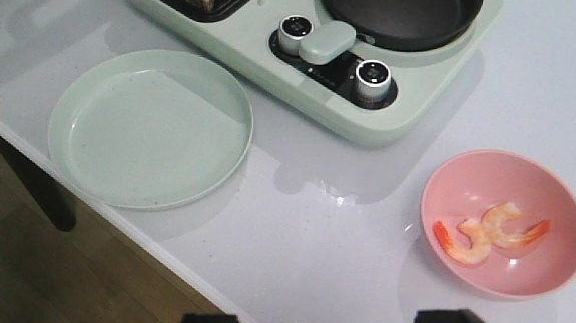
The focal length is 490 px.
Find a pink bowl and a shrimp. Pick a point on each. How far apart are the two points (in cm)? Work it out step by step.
Pink bowl: at (557, 262), depth ≈ 40.2 cm
Shrimp: at (491, 230), depth ≈ 43.6 cm
Offset in the image plane ≈ 4.8 cm
Depth offset = 43.6 − 40.2 = 3.4 cm
Distance = √(offset in the image plane² + depth offset²) = √(4.8² + 3.4²) = 5.9 cm
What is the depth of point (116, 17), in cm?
54.9
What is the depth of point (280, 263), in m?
0.425
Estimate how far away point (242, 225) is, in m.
0.439
